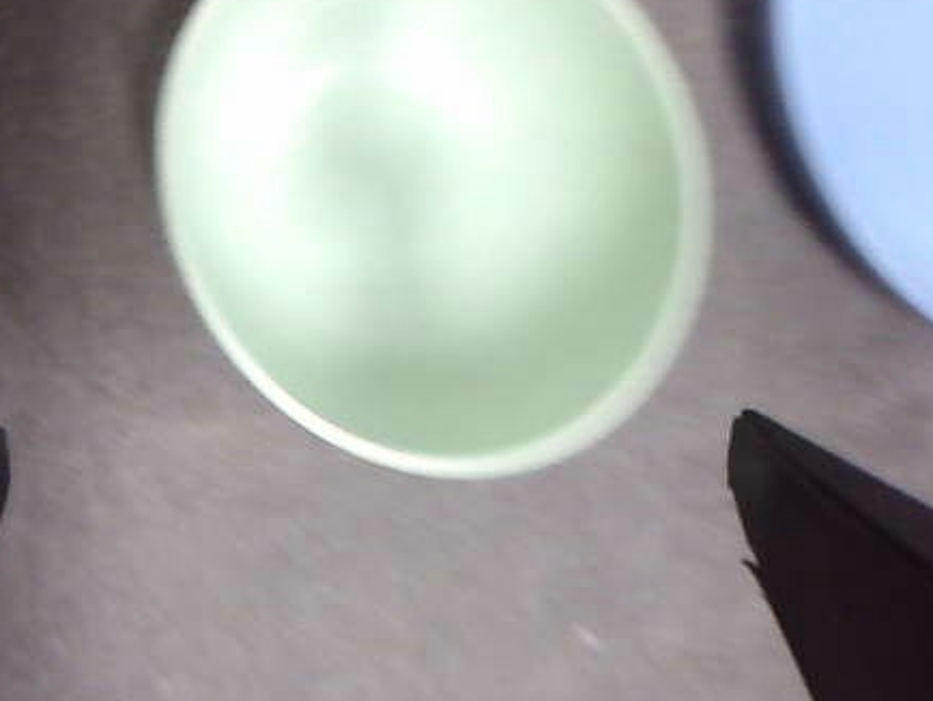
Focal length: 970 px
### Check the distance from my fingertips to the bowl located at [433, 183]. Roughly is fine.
17 cm

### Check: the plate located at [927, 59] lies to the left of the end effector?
nope

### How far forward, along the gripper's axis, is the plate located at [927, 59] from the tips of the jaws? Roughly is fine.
24 cm

